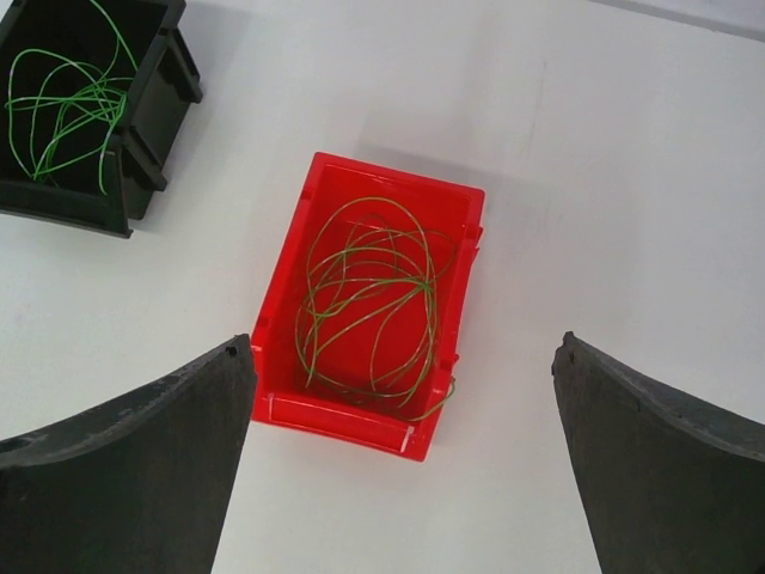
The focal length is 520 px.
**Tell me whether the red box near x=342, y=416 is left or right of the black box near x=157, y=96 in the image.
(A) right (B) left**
(A)

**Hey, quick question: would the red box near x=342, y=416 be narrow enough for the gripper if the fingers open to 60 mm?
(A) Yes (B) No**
(B)

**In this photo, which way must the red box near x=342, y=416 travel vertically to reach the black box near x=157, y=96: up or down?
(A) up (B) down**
(A)

